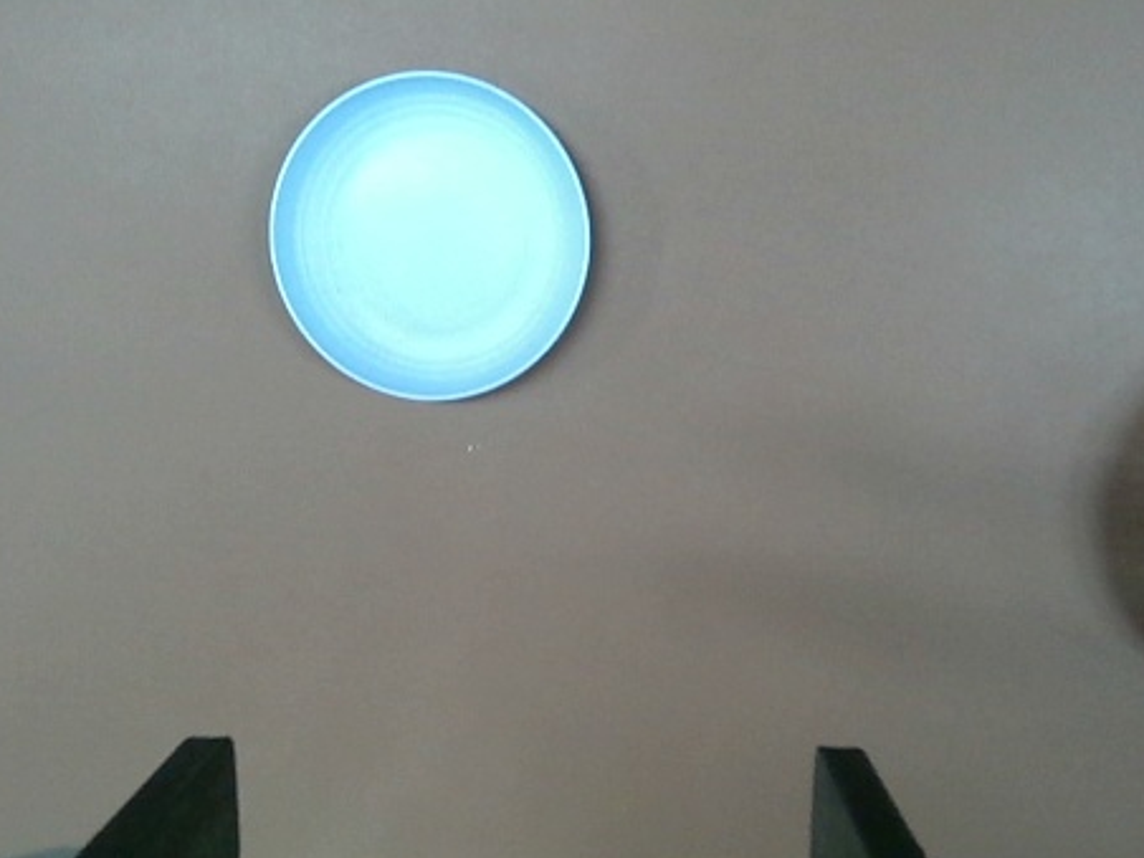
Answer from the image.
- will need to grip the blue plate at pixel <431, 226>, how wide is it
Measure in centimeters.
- 19.7 cm
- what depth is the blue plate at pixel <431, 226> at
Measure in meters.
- 0.614 m
